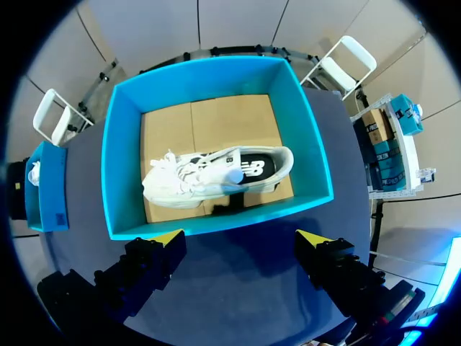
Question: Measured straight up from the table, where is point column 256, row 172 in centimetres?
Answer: It's 5.3 cm up.

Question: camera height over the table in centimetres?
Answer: It's 33.6 cm up.

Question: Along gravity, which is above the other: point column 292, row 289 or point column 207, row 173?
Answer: Point column 207, row 173 is higher.

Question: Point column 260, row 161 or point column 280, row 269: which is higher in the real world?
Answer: It's point column 260, row 161.

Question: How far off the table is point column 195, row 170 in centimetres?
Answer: Its height is 8.7 cm.

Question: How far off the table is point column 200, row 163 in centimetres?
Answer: It's 8.8 cm up.

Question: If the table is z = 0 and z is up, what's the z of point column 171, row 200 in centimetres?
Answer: Its height is 7.2 cm.

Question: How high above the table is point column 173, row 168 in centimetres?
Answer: Its height is 9.8 cm.

